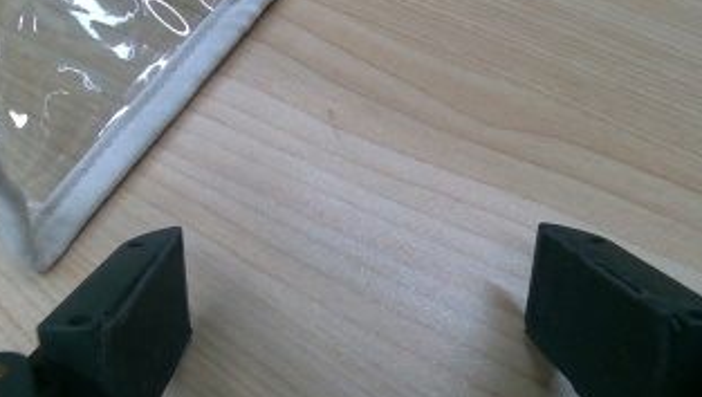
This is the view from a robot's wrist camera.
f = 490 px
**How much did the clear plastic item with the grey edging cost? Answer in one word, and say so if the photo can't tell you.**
Unknown

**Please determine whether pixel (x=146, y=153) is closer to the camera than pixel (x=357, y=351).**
No

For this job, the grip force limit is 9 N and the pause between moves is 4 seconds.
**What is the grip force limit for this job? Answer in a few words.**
9 N

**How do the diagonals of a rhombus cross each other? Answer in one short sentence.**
They cross at right angles and cut each other in half.

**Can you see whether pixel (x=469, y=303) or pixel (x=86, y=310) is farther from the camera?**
pixel (x=469, y=303)

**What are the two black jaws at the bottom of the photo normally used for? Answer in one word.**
Gripping

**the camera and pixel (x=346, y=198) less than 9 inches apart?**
Yes

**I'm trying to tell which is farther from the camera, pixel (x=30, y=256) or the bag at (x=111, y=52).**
bag at (x=111, y=52)

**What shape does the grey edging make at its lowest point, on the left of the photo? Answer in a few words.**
A rounded corner

